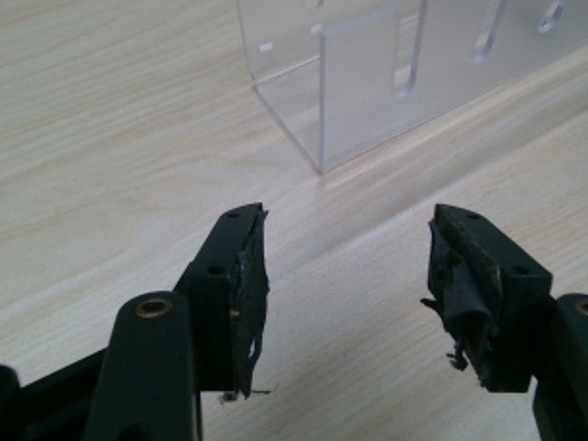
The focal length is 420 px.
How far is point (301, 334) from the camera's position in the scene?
0.147 m

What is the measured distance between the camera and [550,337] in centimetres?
6.9

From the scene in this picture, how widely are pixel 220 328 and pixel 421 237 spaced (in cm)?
10.8

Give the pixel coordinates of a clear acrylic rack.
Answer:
[407,64]

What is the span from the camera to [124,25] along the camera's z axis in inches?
9.47

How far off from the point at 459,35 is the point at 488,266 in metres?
0.110

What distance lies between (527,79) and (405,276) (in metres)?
0.127

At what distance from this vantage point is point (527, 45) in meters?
0.181

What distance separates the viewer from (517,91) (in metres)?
0.199

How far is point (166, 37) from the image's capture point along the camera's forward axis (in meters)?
0.233

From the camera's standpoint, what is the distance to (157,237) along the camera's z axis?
6.68 inches

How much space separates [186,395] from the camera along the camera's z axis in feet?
0.178

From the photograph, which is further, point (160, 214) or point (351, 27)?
point (160, 214)

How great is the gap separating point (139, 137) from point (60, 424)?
154mm

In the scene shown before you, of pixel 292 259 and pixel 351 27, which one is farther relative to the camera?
pixel 292 259

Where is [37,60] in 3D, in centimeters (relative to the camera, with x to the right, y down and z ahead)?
(-13.7, -8.6, 22.9)

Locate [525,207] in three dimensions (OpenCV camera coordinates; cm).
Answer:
(9.5, -0.6, 16.7)
